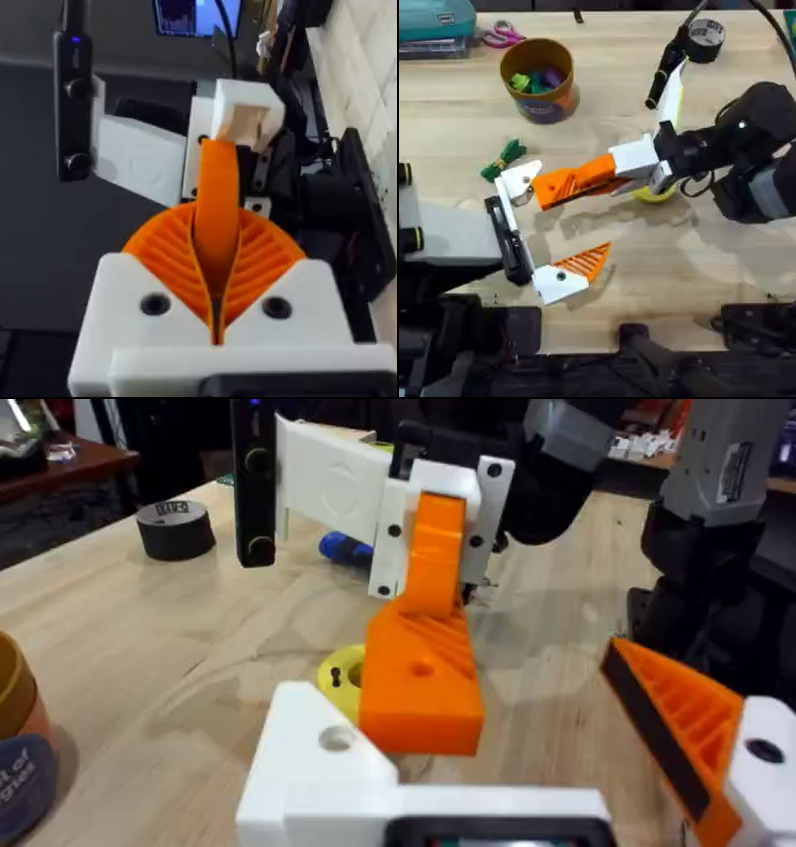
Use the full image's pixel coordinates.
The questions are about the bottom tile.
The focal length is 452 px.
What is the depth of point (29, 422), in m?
1.24
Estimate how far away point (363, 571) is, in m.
0.58
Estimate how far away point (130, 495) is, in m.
2.57
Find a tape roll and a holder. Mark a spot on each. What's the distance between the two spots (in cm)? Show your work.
Tape roll: at (174, 529), depth ~ 55.7 cm
Holder: at (345, 695), depth ~ 37.7 cm
Gap across the image ~ 29.0 cm
Depth gap = 55.7 - 37.7 = 18.0 cm
Distance = sqrt(gap across the image**2 + depth gap**2) = sqrt(29.0**2 + 18.0**2) = 34.1 cm
